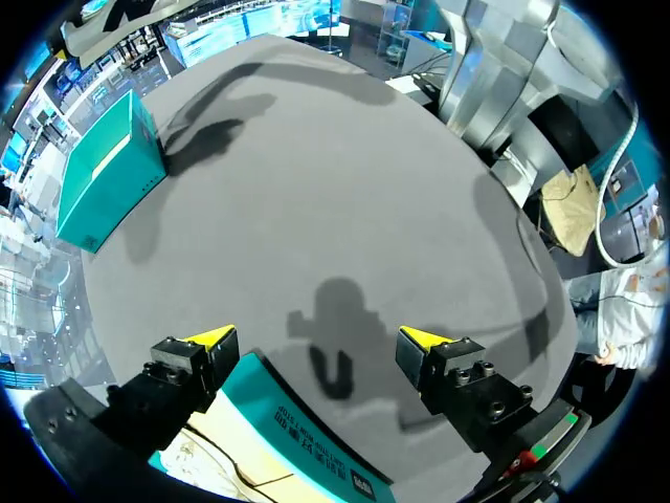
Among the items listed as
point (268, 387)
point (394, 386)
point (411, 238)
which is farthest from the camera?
point (411, 238)

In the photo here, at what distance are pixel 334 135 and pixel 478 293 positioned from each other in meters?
0.407

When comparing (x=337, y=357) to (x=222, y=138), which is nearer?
(x=337, y=357)

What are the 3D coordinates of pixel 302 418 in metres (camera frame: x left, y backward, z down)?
(0.037, -0.241, 0.232)

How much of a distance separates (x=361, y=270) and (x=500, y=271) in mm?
285

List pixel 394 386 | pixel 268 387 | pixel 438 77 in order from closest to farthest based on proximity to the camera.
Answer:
pixel 268 387 → pixel 394 386 → pixel 438 77

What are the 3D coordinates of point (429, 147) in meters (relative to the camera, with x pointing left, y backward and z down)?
(-0.219, -0.406, -0.224)

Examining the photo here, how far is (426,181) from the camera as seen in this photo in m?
0.379

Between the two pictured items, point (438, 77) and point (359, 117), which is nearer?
point (359, 117)

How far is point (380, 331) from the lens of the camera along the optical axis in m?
0.305

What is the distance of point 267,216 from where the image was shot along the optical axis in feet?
1.150

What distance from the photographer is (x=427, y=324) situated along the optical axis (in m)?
0.308

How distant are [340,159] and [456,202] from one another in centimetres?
23.8

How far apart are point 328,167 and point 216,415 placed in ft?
1.553

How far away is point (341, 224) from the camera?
1.147ft

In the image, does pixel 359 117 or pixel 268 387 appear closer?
pixel 268 387

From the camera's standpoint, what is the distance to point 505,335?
0.299m

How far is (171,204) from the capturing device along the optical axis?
1.161 feet

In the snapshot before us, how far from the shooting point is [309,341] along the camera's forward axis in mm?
299

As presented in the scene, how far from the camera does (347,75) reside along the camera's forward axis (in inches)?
18.73

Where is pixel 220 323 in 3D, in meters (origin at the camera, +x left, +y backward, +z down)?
(0.166, -0.300, 0.111)

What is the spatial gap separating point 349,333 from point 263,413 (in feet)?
0.546

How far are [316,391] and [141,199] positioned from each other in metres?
0.521
